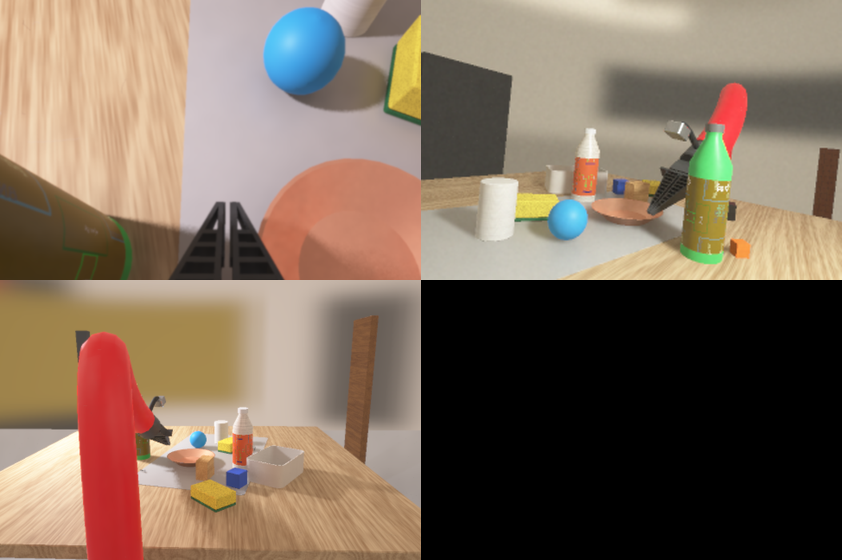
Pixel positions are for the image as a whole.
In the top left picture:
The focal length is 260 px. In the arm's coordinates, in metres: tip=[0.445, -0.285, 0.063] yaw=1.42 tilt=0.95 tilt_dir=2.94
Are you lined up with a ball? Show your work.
Ball: pixel (304, 50)
Spot straight below the gripper: (223, 221)
Offset right in the image ≈ 0.051 m
Offset up in the image ≈ 0.108 m
Image right, in the arm's axes = (cos(yaw), sin(yaw)) = (cos(1.42), sin(1.42)) = (0.150, 0.989)
Image up, in the arm's axes = (-sin(yaw), cos(yaw)) = (-0.989, 0.150)
Move = offset right × image right + offset up × image up = 0.051 × (0.150, 0.989) + 0.108 × (-0.989, 0.150) = (-0.099, 0.067) m
Target = tip + move = (0.445, -0.285) + (-0.099, 0.067) = (0.346, -0.218) m
Distance to move = √((-0.099)² + 0.067²) = 0.120 m
Lined up (within 0.02 m)? 0.120 ≥ 0.02, so no
